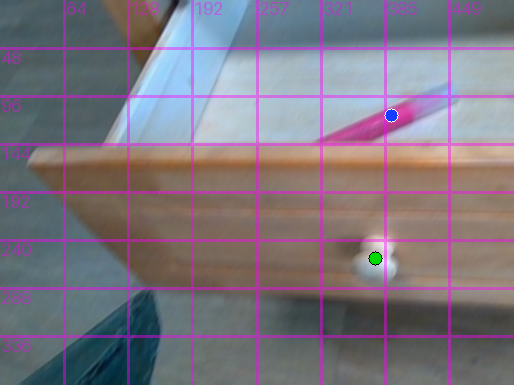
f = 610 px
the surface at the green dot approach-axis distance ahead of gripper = 176 mm
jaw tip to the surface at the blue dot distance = 333 mm
